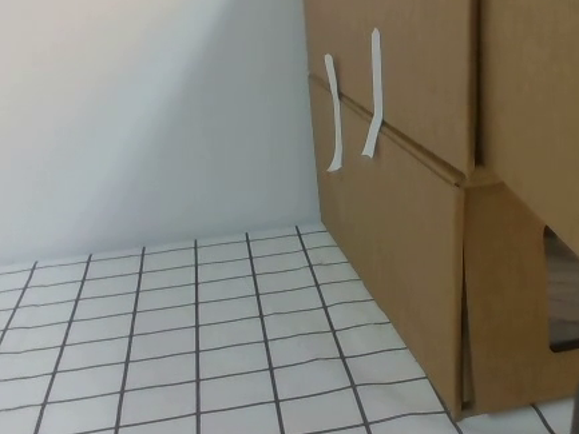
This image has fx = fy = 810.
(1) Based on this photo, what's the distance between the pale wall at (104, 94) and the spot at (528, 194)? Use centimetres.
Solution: About 52.3 cm
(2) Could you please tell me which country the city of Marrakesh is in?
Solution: Marrakesh is in Morocco.
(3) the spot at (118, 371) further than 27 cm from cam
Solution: Yes
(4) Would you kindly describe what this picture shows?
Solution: A brown cardboard structure with two white strips on its side stands on a white surface with a dark grid, in front of a plain pale wall.
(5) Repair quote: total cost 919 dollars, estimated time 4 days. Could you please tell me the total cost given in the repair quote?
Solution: The total cost is 919 dollars.
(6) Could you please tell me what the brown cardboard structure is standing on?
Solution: A white surface with dark grid lines
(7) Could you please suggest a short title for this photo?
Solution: Cardboard Beside a Gridded Surface
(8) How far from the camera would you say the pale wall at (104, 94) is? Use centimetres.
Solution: About 79.1 cm
